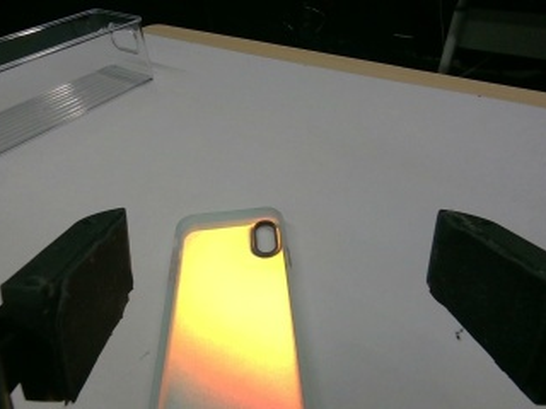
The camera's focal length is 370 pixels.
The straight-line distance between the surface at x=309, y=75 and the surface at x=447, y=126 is 0.17 m.
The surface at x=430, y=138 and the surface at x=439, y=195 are 0.08 m apart.
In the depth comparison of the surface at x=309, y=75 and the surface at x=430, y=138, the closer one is the surface at x=430, y=138.
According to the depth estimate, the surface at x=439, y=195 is 0.28 m from the camera.
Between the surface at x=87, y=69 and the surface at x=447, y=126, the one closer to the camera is the surface at x=447, y=126.
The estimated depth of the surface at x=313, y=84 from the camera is 0.43 m.
